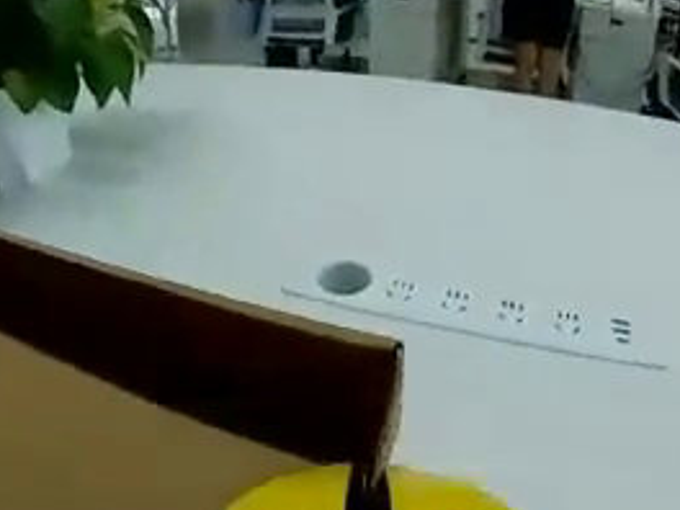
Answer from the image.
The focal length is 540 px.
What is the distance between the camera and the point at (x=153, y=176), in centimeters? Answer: 59.2
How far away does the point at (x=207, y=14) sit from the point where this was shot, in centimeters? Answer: 464.3
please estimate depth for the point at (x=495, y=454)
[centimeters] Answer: 27.6
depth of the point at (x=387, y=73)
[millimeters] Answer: 3024
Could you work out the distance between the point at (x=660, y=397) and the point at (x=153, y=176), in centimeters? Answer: 54.4
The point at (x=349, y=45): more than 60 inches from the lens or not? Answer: yes
